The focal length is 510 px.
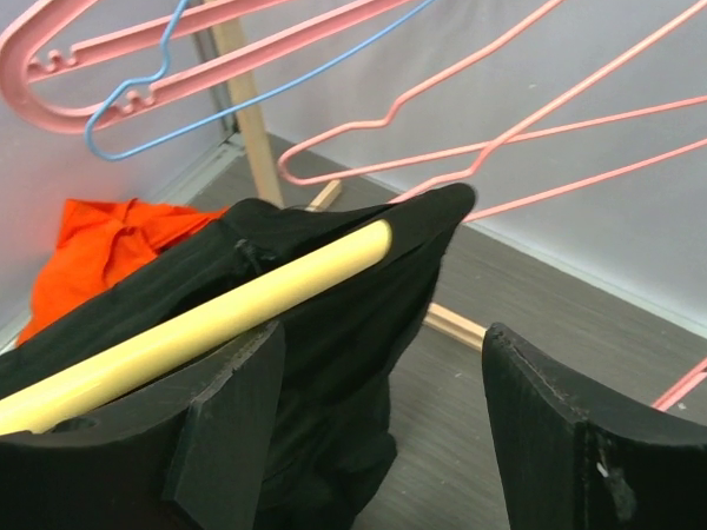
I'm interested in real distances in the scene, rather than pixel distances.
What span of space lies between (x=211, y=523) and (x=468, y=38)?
0.565m

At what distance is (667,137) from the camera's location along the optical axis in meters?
0.497

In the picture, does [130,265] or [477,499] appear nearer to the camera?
[477,499]

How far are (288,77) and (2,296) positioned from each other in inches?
19.36

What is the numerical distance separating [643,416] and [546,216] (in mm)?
631

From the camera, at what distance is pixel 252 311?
13.5cm

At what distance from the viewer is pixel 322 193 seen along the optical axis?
75.1 centimetres

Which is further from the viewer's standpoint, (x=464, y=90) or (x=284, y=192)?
(x=284, y=192)

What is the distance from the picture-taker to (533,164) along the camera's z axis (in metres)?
0.618

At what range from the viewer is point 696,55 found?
43.2 cm

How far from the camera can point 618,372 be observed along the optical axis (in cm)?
59.5

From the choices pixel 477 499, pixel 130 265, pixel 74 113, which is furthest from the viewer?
pixel 130 265

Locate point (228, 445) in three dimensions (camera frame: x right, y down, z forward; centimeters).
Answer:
(-2.4, 3.5, 10.1)

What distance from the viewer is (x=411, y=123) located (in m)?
0.684

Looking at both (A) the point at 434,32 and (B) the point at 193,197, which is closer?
(A) the point at 434,32

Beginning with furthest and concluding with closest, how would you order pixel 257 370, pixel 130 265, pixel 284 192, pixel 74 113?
pixel 284 192, pixel 130 265, pixel 74 113, pixel 257 370

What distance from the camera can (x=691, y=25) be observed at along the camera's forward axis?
418mm

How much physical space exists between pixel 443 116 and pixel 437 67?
2.57 inches

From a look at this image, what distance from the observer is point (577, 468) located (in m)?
0.073

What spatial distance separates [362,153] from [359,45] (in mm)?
200

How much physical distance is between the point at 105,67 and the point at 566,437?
0.761 meters

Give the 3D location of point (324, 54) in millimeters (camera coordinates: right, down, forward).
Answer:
(-37, -281, 686)

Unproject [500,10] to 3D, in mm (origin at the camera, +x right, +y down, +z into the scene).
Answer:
(149, -258, 507)
